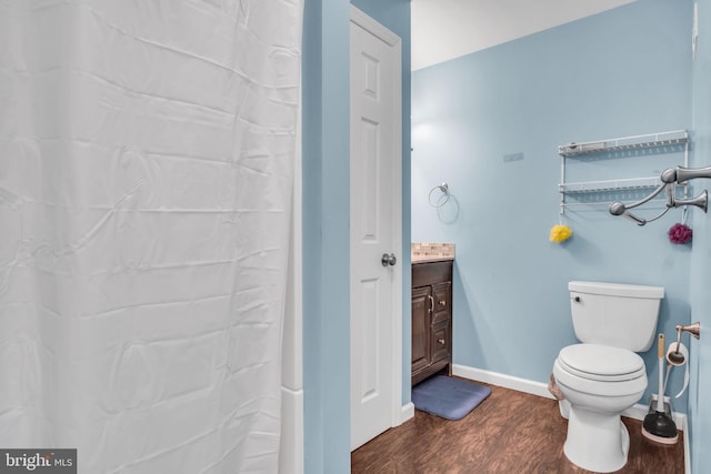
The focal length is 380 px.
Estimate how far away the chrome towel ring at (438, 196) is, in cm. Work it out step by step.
Edges: (440, 183), (440, 207)
Actual span ≈ 18.8 cm
Span in the image = 207 - 183 = 24 px
Distance from the camera = focal length · actual span / span in the image = 380 · 18.8 / 24 = 297.7 cm
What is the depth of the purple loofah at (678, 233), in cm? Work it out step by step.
Edges: (667, 233), (692, 233)
Actual span ≈ 13.3 cm
Span in the image = 692 - 667 = 25 px
Distance from the camera = focal length · actual span / span in the image = 380 · 13.3 / 25 = 202.2 cm
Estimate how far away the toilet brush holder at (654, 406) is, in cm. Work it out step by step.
Edges: (648, 408), (672, 408)
Actual span ≈ 13.4 cm
Span in the image = 672 - 648 = 24 px
Distance from the camera = focal length · actual span / span in the image = 380 · 13.4 / 24 = 212.2 cm
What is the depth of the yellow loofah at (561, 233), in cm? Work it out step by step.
Edges: (549, 234), (572, 233)
Actual span ≈ 14.4 cm
Span in the image = √((572 - 549)² + (234 - 233)²) = 23 px
Distance from the camera = focal length · actual span / span in the image = 380 · 14.4 / 23 = 237.9 cm
